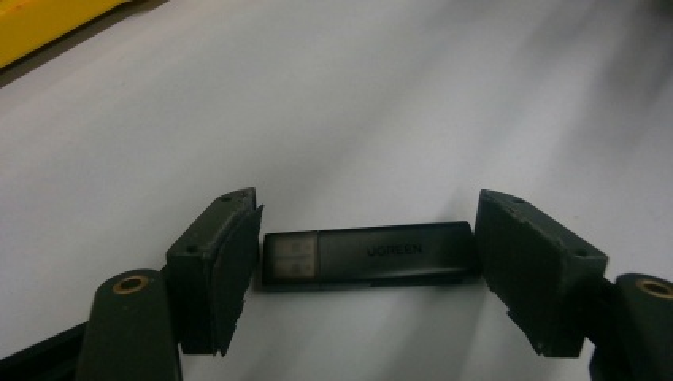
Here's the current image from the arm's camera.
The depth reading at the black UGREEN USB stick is 0.10 m.
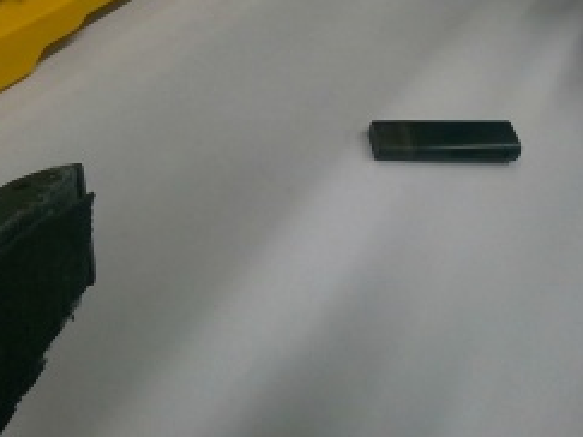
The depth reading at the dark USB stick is 0.21 m.
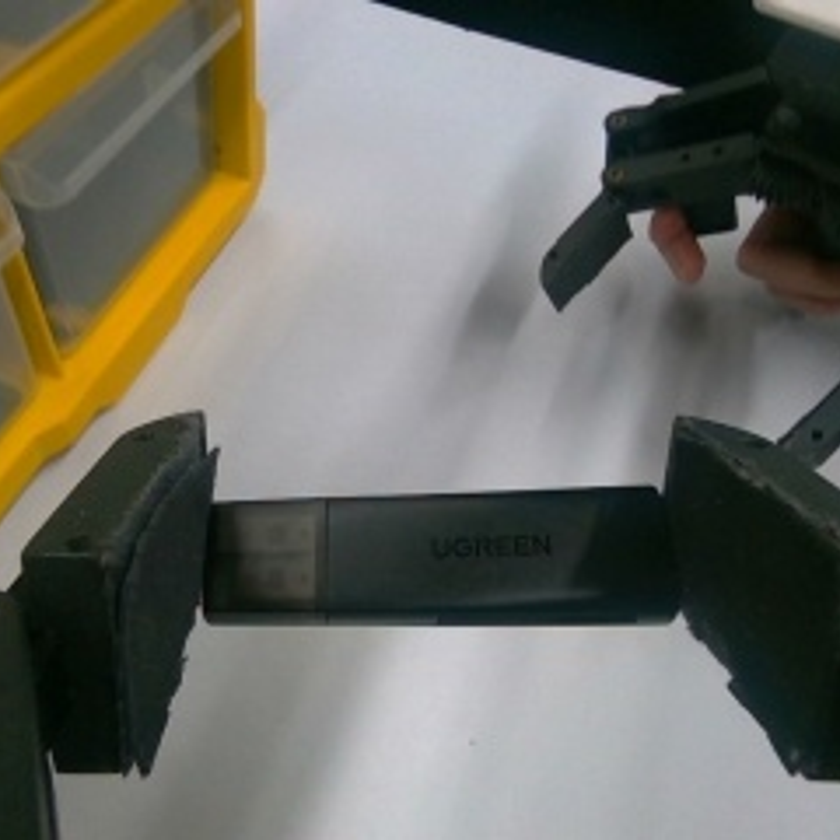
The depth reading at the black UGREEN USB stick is 0.09 m.
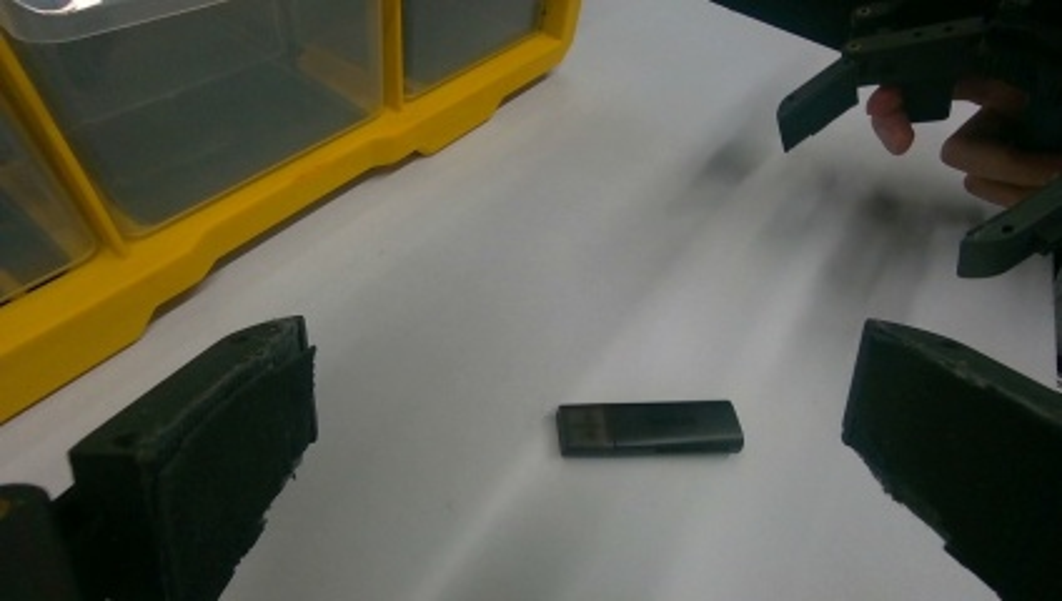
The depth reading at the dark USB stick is 0.18 m.
